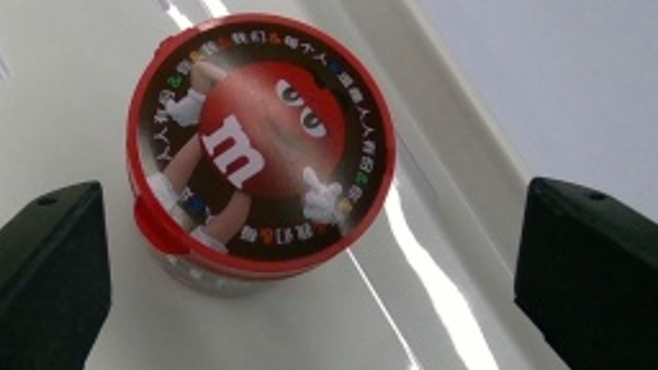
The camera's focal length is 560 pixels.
- Quick one: depth of the small round red-lidded candy tub?
1) 28.1 cm
2) 12.9 cm
- 2
- 9.3 cm wide hole, the small round red-lidded candy tub pass or not
1) Yes
2) No
- 1
